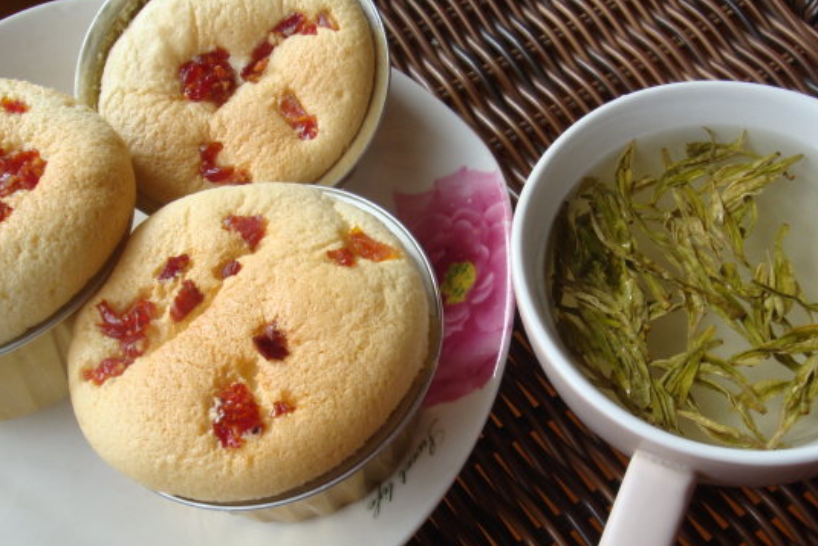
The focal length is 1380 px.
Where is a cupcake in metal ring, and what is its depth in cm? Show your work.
Position in the image: (259, 349)
Opposite edges: (78, 419), (433, 282)
Span in the image = sqrt((433 - 78)**2 + (419 - 282)**2) = 381 px
Physical span ~ 8.2 cm
Depth = focal length * physical span / span in the image = 1380 * 8.2 / 381 = 29.7 cm
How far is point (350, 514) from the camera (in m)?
0.31
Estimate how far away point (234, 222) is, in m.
0.31
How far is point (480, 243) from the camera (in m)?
0.34
